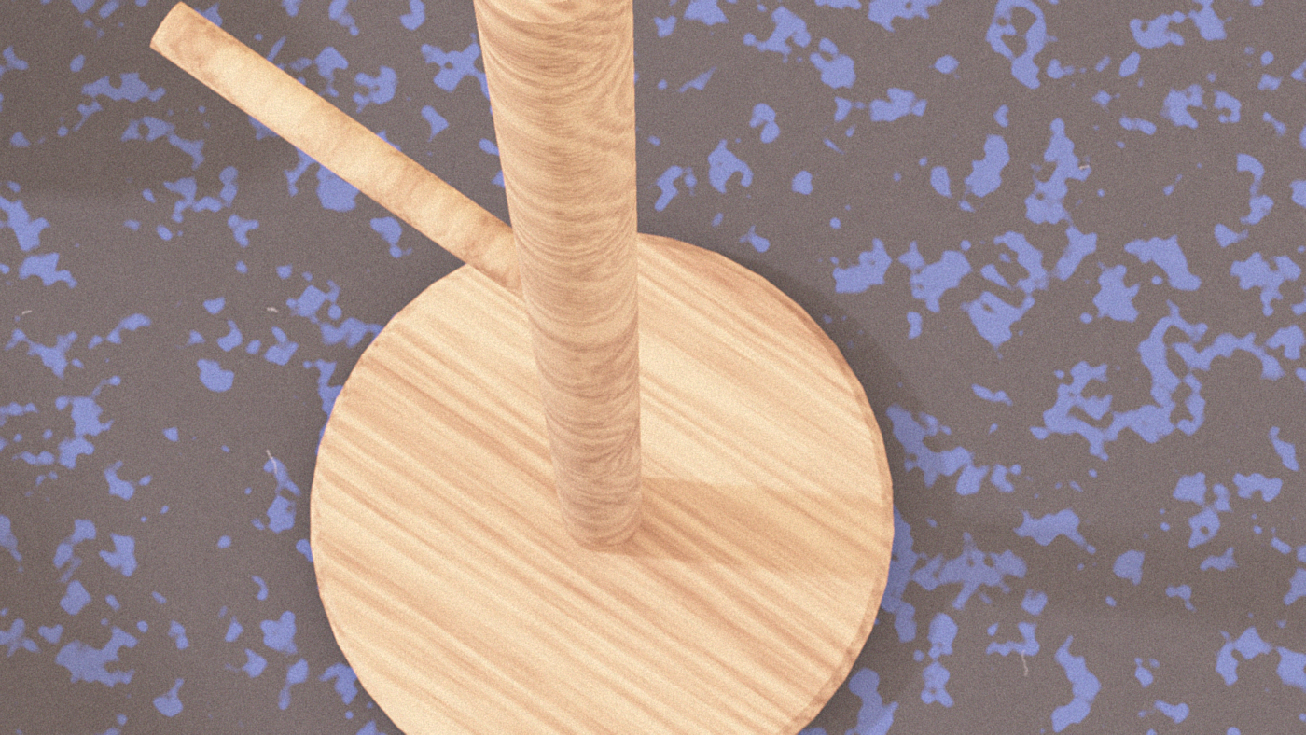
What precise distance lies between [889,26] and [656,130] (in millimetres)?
67

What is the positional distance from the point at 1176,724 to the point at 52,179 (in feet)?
1.05

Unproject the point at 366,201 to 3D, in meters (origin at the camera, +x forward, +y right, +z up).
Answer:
(0.892, -0.074, 0.043)

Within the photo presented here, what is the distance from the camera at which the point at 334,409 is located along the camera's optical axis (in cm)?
87.0

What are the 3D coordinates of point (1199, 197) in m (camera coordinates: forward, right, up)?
(0.892, 0.141, 0.044)

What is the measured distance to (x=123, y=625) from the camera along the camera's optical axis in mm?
871

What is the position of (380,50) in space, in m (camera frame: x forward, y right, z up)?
(0.900, -0.071, 0.083)

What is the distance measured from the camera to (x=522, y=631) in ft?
2.81

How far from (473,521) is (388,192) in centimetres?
25.2

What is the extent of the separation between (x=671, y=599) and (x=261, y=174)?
15.5 cm

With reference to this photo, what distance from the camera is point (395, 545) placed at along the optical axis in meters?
0.86

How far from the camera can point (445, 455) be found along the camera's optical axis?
2.838 feet

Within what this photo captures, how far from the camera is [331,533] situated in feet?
2.83

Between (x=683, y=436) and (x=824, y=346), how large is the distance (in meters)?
0.04

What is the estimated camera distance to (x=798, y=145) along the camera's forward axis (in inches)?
35.24

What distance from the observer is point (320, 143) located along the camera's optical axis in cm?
62.0

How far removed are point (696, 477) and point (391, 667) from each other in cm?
9.0

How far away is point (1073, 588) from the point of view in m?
0.87
